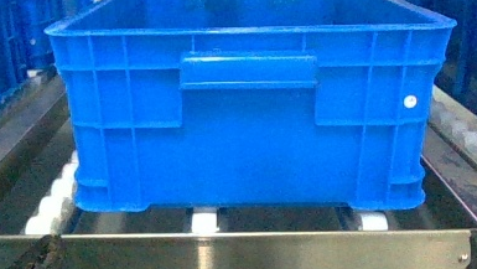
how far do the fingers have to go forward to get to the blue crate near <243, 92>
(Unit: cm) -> I'd say 27.7 cm.
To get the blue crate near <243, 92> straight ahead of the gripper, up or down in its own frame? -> It's down.
